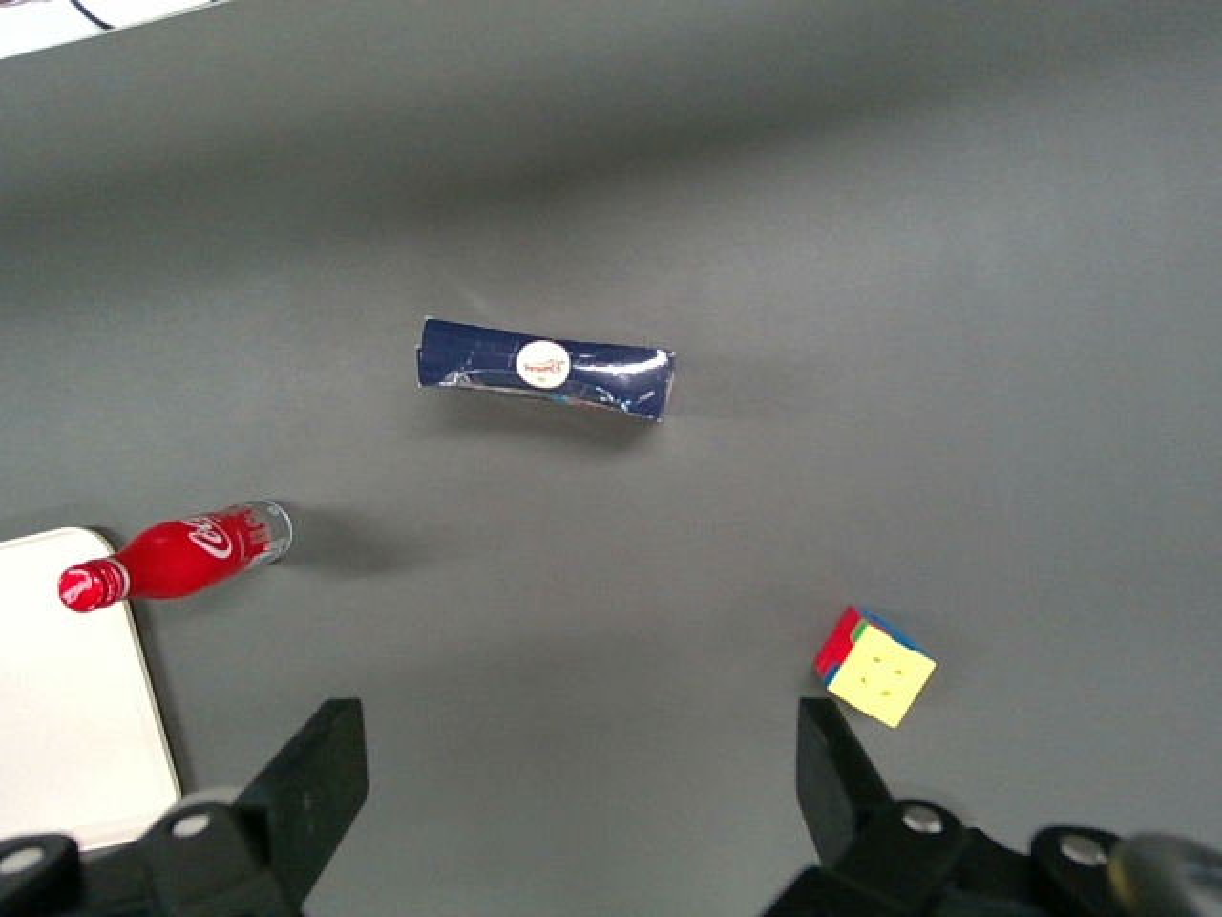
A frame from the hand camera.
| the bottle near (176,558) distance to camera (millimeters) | 469 |
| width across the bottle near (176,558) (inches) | 2.0 |
